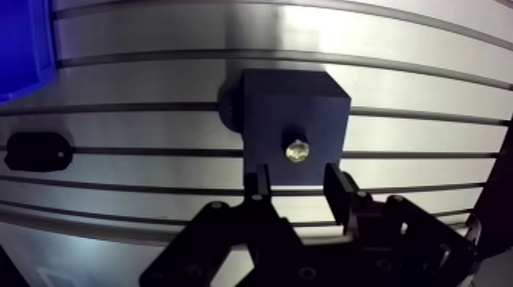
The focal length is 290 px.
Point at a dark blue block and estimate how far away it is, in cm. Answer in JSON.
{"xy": [294, 126], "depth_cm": 19.9}
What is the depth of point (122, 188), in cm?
32.2
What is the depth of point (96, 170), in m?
0.306
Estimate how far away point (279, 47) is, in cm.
24.2
